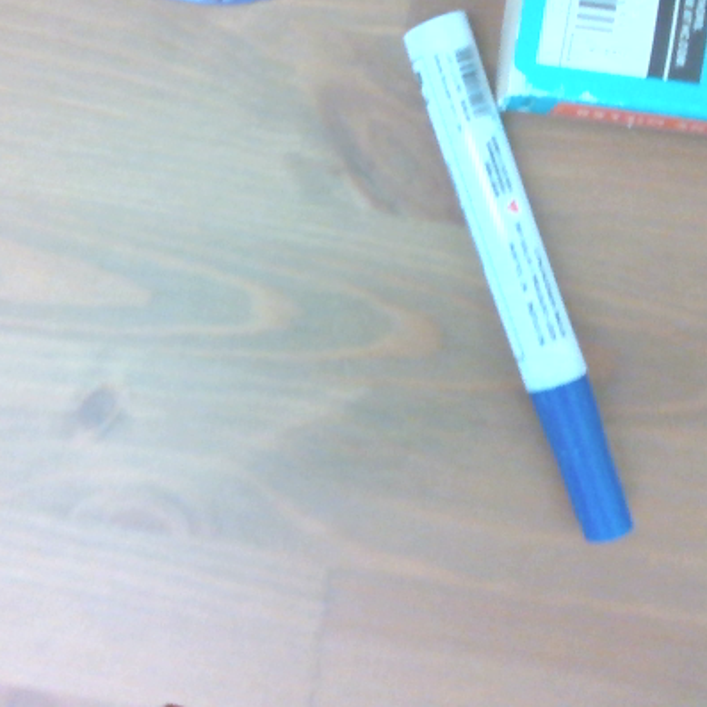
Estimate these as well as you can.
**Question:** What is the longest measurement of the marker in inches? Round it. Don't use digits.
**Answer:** five inches

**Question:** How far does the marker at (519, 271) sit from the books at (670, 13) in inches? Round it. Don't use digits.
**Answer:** three inches

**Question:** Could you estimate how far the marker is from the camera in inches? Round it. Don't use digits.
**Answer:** eleven inches

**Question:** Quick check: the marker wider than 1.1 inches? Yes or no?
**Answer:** no

